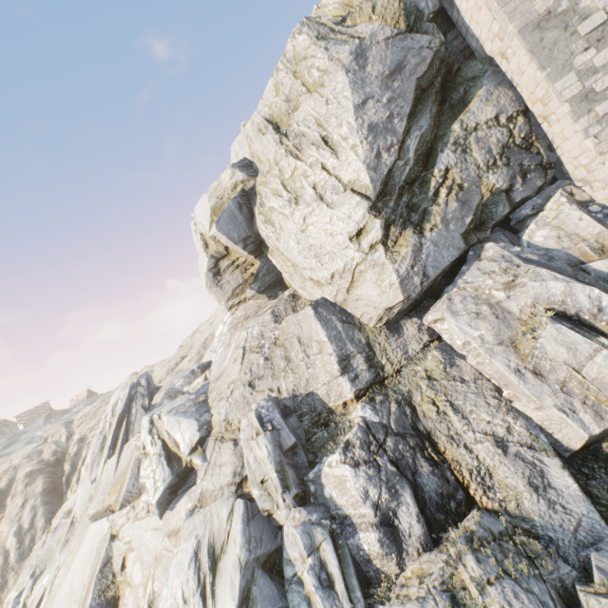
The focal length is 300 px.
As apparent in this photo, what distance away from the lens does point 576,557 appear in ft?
25.8

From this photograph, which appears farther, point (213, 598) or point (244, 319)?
point (244, 319)

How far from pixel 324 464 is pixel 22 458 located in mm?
39814

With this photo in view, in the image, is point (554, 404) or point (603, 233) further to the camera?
point (603, 233)

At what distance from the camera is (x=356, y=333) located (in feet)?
45.5

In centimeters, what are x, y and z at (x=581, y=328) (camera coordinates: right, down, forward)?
(870, 76, 952)

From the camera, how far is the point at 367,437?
35.9 ft

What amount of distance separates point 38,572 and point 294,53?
106 feet

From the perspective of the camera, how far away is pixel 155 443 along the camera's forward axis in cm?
1609

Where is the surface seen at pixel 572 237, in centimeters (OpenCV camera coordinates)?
(1011, -249, 1145)

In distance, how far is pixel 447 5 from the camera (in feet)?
44.0

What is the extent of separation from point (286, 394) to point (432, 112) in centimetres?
1390

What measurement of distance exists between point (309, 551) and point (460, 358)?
8.40 metres

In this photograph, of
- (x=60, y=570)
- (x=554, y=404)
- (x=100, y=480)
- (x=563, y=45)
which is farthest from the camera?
(x=100, y=480)

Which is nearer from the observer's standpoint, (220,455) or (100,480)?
(220,455)

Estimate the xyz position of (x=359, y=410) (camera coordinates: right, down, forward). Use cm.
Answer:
(213, 410, 1166)

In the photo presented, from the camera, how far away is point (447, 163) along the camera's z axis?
40.7ft

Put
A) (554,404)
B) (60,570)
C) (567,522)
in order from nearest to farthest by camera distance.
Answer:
1. (567,522)
2. (554,404)
3. (60,570)

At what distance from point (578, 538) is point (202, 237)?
23.1 m

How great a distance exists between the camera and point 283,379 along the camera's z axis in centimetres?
1459

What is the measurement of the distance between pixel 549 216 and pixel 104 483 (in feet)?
89.6

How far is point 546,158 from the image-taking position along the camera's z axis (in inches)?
486

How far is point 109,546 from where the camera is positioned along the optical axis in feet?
49.2
